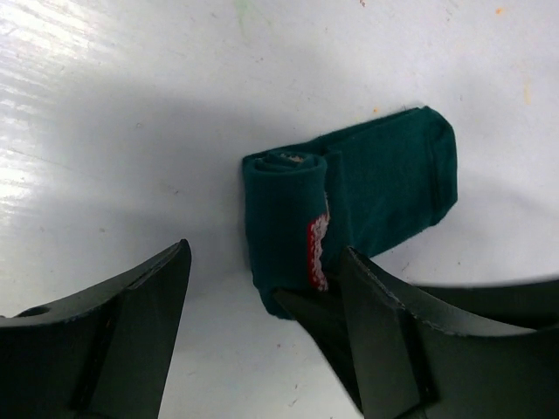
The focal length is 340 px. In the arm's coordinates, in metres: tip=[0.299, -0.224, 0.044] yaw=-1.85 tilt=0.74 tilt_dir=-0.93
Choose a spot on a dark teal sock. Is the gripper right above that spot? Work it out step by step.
Dark teal sock: at (376, 181)
Where the gripper would land: (250, 239)
Error right in the picture ~ 0.088 m
Error up in the picture ~ 0.017 m
Picture right, in the arm's axes = (cos(yaw), sin(yaw)) = (cos(-1.85), sin(-1.85)) = (-0.276, -0.961)
Picture up, in the arm's axes = (-sin(yaw), cos(yaw)) = (0.961, -0.276)
Move = error right * picture right + error up * picture up = 0.088 * (-0.276, -0.961) + 0.017 * (0.961, -0.276) = (-0.008, -0.089) m
Goal = tip + move = (0.299, -0.224) + (-0.008, -0.089) = (0.291, -0.313) m
Length of the move = sqrt((-0.008)**2 + (-0.089)**2) = 0.089 m
Lined up (within 0.02 m)? 0.089 >= 0.02, so no
